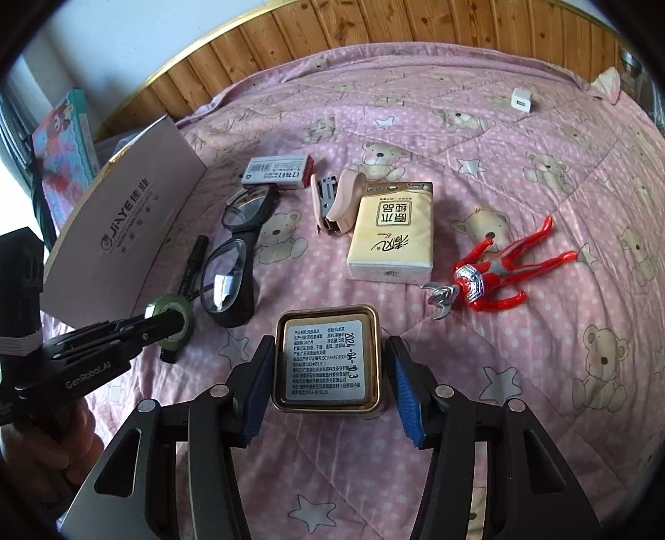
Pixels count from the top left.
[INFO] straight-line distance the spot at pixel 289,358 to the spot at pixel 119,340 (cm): 10.8
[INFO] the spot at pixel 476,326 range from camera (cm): 13.3
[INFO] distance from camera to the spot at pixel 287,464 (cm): 12.4
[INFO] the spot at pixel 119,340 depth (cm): 11.1
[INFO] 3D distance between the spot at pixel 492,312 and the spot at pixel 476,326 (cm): 1.5
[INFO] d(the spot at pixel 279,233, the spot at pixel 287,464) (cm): 18.4
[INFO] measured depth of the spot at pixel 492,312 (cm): 13.3
